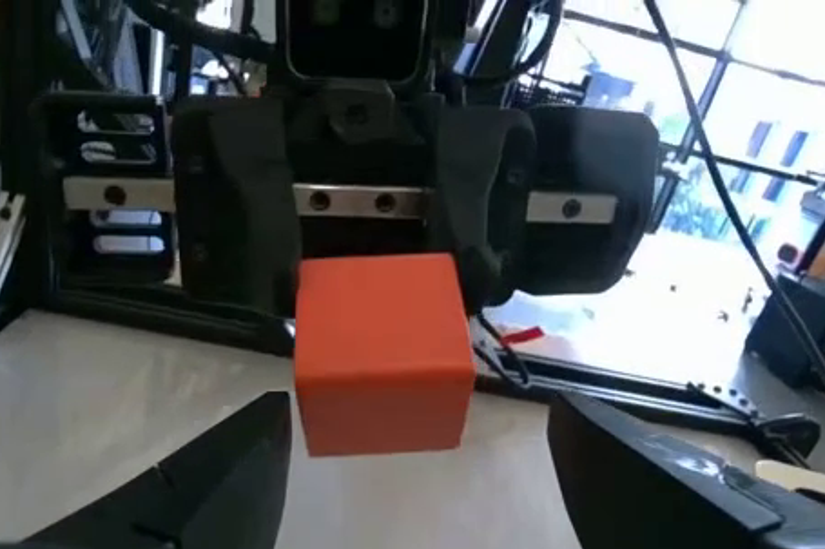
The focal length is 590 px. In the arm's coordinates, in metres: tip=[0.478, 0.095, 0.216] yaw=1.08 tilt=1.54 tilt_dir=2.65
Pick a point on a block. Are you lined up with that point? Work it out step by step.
Block: pixel (385, 368)
Where the gripper would land if lowered straight down: (436, 421)
Gap right in the image ≈ -0.012 m
Gap up in the image ≈ -0.007 m (measured in the arm's xy plane; from this camera angle, the point appears above the landing spot)
Image right, in the arm's axes = (cos(yaw), sin(yaw)) = (cos(1.08), sin(1.08)) = (0.471, 0.882)
Image up, in the arm's axes = (-sin(yaw), cos(yaw)) = (-0.882, 0.471)
Move = gap right × image right + gap up × image up = -0.012 × (0.471, 0.882) + (-0.007) × (-0.882, 0.471) = (0.001, -0.014) m
Goal = tip + move = (0.478, 0.095) + (0.001, -0.014) = (0.479, 0.081) m
Distance to move = √(0.001² + (-0.014)²) = 0.014 m
Lined up (within 0.02 m)? 0.014 < 0.02, so yes
